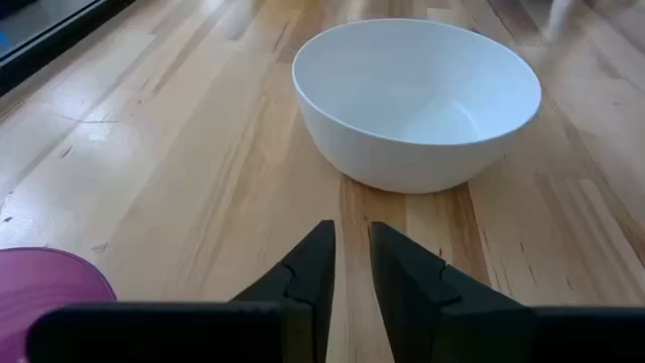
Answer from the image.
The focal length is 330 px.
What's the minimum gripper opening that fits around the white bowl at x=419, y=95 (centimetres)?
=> It's about 13.7 cm across.
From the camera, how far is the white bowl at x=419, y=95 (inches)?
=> About 10.7 in from the camera.
